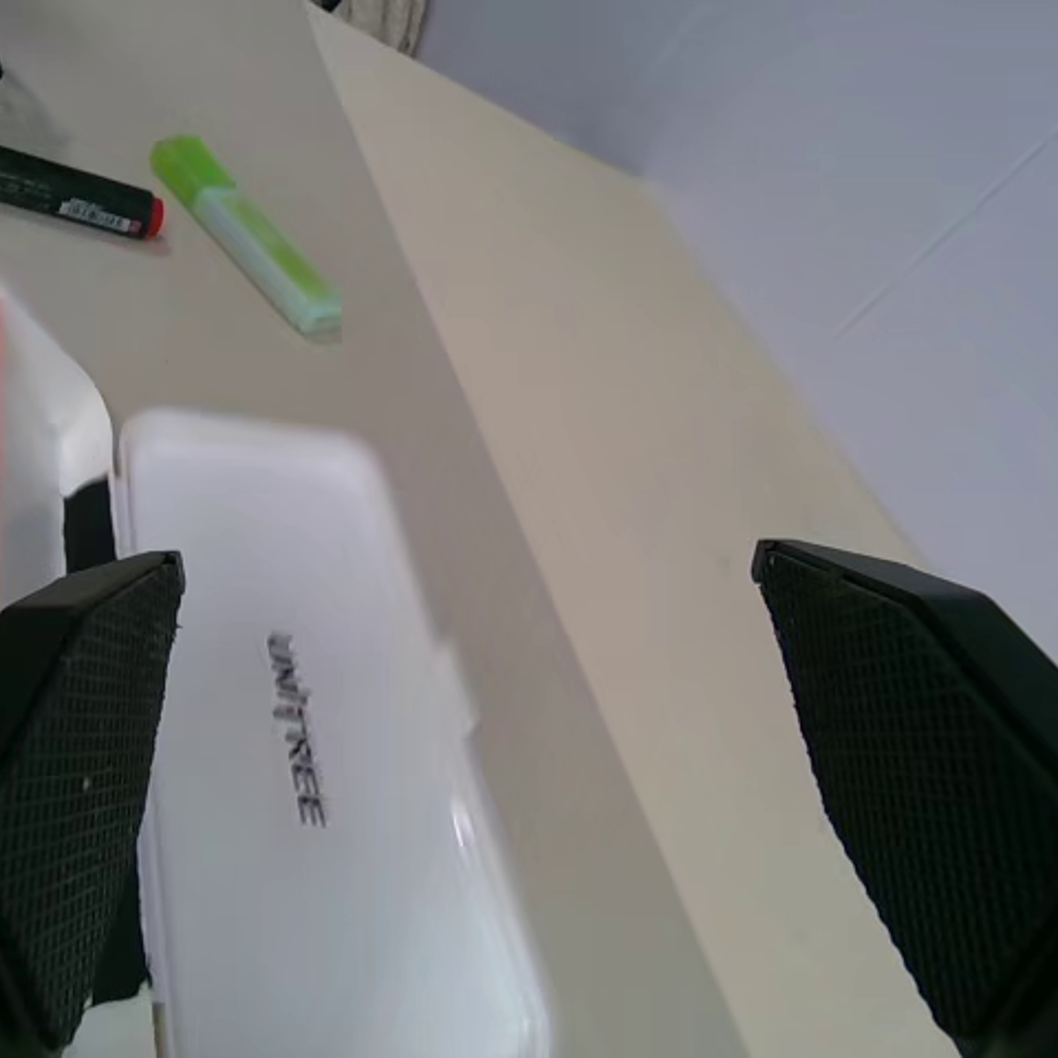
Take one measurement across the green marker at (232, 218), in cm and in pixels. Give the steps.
Actual size: about 11.1 cm
Edges: (163, 141), (334, 331)
Apparent size = sqrt((334 - 163)^2 + (331 - 141)^2) = 256 px
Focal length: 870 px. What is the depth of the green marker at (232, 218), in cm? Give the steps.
Depth = focal length * actual size / apparent size = 870 * 11.1 / 256 = 37.7 cm
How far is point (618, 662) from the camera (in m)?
0.346
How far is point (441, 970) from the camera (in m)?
0.214
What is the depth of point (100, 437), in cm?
24.4
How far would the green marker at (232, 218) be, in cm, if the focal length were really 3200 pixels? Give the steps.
Depth = focal length * actual size / apparent size = 3200 * 11.1 / 256 = 138.8 cm
